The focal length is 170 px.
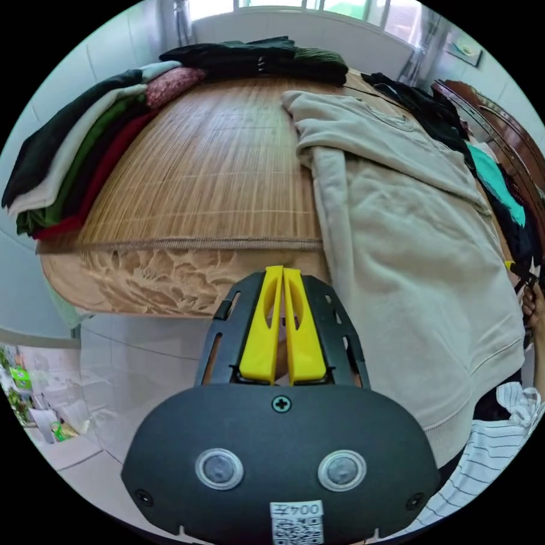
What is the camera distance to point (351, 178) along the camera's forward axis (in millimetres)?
451

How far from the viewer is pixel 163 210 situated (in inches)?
17.97

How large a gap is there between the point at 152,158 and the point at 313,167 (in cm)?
68.1

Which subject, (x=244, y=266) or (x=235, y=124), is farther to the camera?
(x=235, y=124)

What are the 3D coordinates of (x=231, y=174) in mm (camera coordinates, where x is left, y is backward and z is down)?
(135, -492, -317)

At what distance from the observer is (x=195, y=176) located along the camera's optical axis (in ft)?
1.619

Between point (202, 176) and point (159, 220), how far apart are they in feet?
0.668

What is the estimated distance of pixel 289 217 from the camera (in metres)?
0.443

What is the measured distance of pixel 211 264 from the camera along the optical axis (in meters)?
0.422

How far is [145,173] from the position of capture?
0.510 meters

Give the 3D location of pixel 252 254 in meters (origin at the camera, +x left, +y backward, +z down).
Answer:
(0.051, -0.421, -0.045)

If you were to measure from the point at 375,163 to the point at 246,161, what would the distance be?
455 millimetres

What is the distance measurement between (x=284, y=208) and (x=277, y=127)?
47.1cm

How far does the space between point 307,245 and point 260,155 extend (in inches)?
15.24

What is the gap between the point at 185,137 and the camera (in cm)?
57.1

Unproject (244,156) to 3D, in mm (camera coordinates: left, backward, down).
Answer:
(104, -518, -410)

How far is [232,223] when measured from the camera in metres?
0.439

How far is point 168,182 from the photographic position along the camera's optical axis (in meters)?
0.490

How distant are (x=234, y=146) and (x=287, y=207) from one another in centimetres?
36.4
